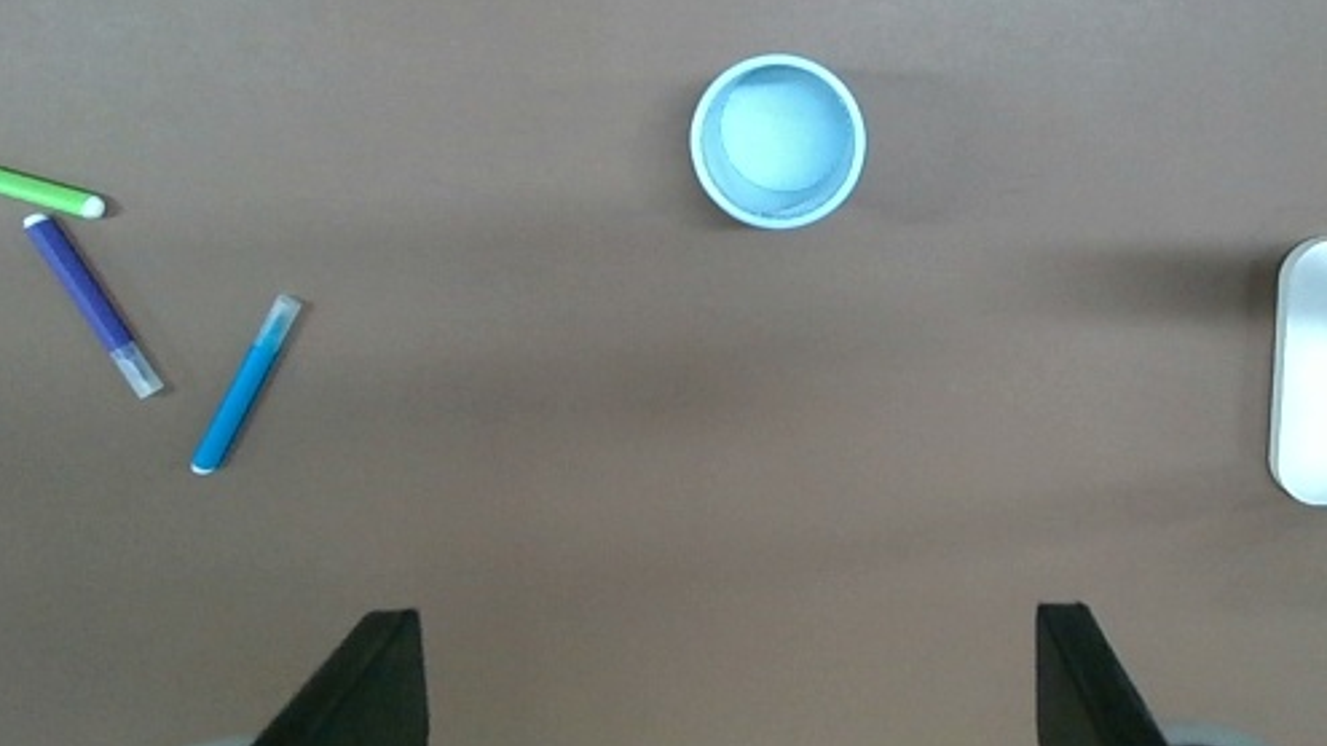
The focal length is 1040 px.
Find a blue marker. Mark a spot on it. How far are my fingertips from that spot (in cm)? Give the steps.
Where the fingertips would meet: pixel (731, 623), depth ≈ 16.4 cm
Blue marker: pixel (46, 234), depth ≈ 64.4 cm
Forward = object depth - fingertip depth = 64.4 - 16.4 = 48.0 cm
Right of the fingertips ≈ -46.1 cm
Down from the fingertips ≈ -6.7 cm
Total distance = √(forward² + right² + down²) = √(48.0² + (-46.1)² + (-6.7)²) = 66.9 cm
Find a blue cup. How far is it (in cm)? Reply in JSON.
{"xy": [778, 127], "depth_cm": 62.1}
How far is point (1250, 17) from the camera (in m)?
0.611
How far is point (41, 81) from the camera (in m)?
0.639
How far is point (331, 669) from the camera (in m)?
0.130
